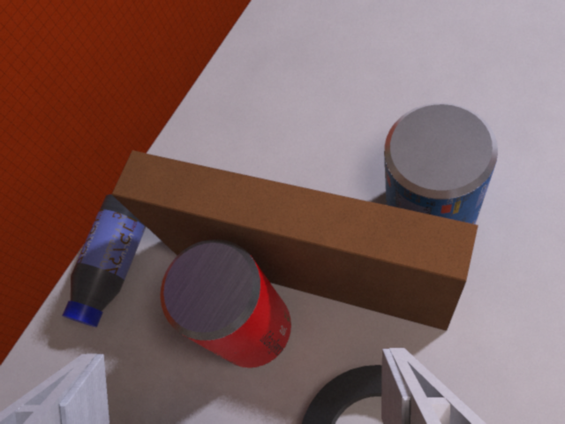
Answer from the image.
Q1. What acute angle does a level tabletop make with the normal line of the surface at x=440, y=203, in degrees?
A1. About 0 degrees

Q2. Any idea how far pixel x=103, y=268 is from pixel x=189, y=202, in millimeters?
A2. About 144 mm

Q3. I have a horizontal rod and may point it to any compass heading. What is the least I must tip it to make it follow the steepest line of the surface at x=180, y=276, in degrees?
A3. About 0 degrees

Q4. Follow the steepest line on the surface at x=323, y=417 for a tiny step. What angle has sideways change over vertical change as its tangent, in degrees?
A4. About 90 degrees

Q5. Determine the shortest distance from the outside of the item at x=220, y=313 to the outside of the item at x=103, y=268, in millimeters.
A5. About 85 mm

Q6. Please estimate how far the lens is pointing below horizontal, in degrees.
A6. About 64 degrees

